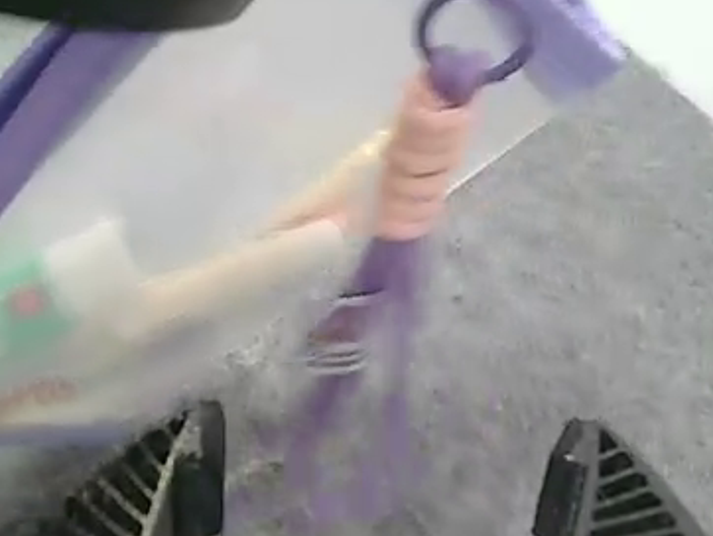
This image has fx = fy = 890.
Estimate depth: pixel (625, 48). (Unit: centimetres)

approx. 55.0 cm

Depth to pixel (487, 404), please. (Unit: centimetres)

approx. 36.7 cm

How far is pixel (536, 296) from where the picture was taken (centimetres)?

approx. 41.0 cm

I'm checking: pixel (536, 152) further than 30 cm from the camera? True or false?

true

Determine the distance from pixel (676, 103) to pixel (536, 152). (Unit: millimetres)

approx. 113 mm

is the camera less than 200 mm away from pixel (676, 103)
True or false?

false

